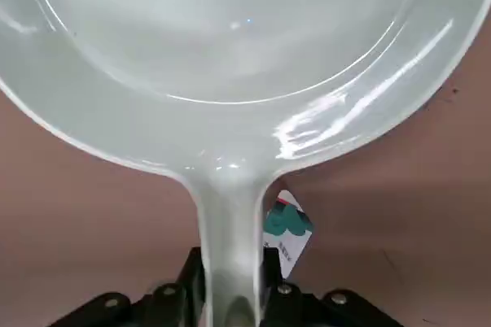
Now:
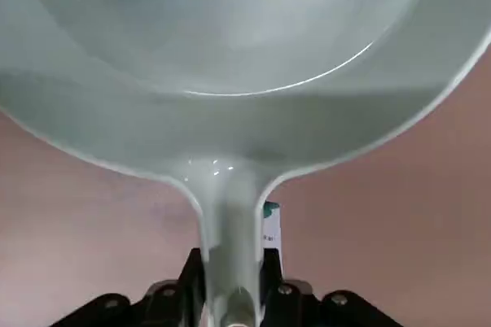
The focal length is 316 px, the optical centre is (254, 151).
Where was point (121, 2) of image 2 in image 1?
out of view
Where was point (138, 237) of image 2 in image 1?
out of view
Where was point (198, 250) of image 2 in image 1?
on the gripper
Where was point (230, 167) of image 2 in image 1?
moved
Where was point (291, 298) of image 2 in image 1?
on the gripper
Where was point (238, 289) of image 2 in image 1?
moved
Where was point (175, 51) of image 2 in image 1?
out of view
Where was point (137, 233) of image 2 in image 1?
out of view
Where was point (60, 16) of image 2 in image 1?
out of view
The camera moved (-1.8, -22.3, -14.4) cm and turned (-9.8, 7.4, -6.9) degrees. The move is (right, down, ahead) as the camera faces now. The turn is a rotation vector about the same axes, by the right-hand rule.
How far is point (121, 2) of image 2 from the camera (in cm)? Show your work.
In image 1: out of view, so can't triangulate
Depth by eye ≈ 16.2 cm
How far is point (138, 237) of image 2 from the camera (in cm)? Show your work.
In image 1: out of view, so can't triangulate
Depth by eye ≈ 25.8 cm
